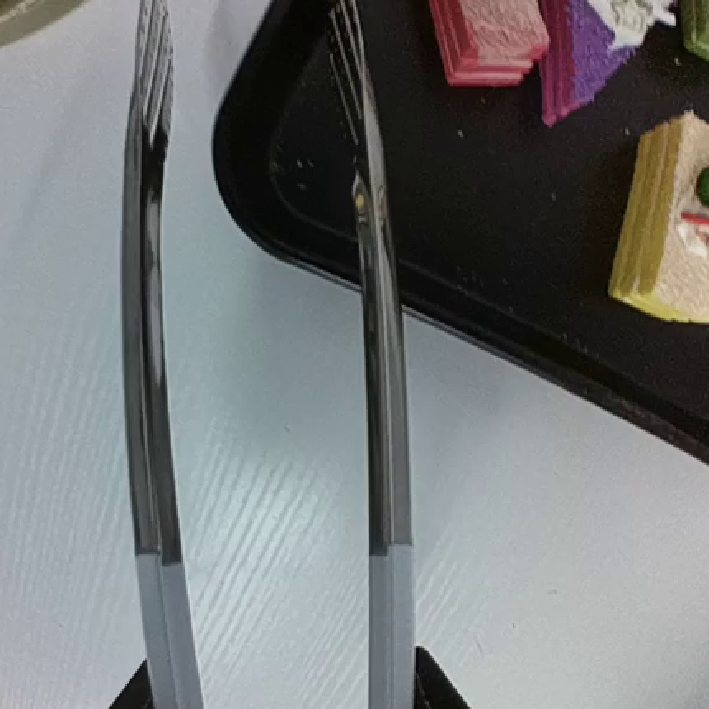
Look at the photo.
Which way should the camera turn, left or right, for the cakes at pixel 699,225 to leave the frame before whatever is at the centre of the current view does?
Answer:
left
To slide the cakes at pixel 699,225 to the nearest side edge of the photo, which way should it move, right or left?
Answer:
right
